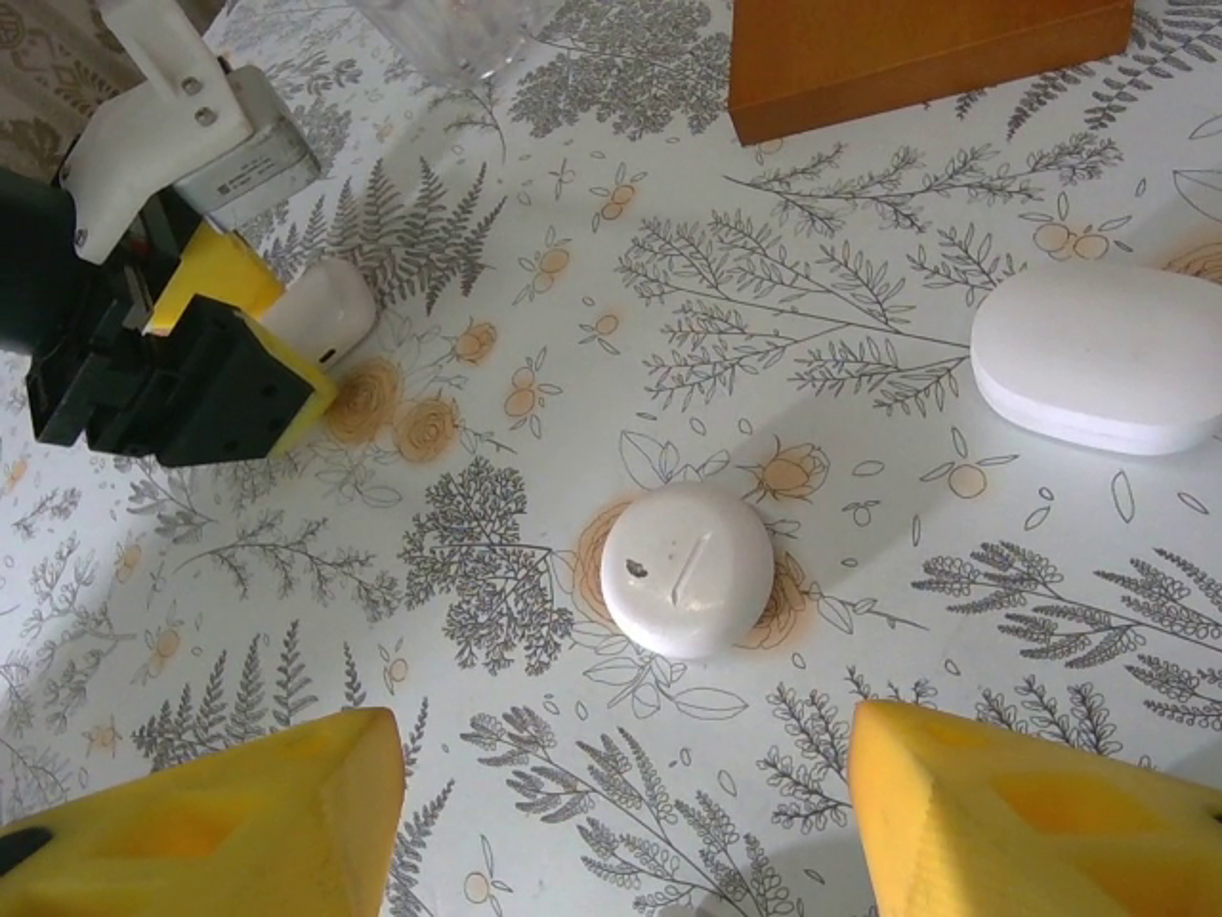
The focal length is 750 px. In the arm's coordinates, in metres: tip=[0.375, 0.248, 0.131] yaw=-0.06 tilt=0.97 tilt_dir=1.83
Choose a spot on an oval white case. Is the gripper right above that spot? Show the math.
Oval white case: pixel (1102, 356)
Going straight down, the gripper lands at: (814, 783)
Error right in the picture: about 0.084 m
Error up in the picture: about 0.085 m
Picture right, in the arm's axes = (cos(yaw), sin(yaw)) = (cos(-0.06), sin(-0.06)) = (0.998, -0.060)
Picture up, in the arm's axes = (-sin(yaw), cos(yaw)) = (0.060, 0.998)
Move = error right * picture right + error up * picture up = 0.084 * (0.998, -0.060) + 0.085 * (0.060, 0.998) = (0.089, 0.080) m
Goal = tip + move = (0.375, 0.248) + (0.089, 0.080) = (0.464, 0.328) m
Length of the move = sqrt(0.089^2 + 0.080^2) = 0.120 m
Lined up (within 0.02 m)? 0.120 >= 0.02, so no
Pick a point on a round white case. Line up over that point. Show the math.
Round white case: pixel (688, 570)
Going straight down, the gripper lands at: (814, 783)
Error right in the picture: about -0.022 m
Error up in the picture: about 0.053 m
Picture right, in the arm's axes = (cos(yaw), sin(yaw)) = (cos(-0.06), sin(-0.06)) = (0.998, -0.060)
Picture up, in the arm's axes = (-sin(yaw), cos(yaw)) = (0.060, 0.998)
Move = error right * picture right + error up * picture up = -0.022 * (0.998, -0.060) + 0.053 * (0.060, 0.998) = (-0.019, 0.054) m
Goal = tip + move = (0.375, 0.248) + (-0.019, 0.054) = (0.356, 0.302) m
Length of the move = sqrt((-0.019)^2 + 0.054^2) = 0.057 m
Lined up already (within 0.02 m)? 0.057 >= 0.02, so no
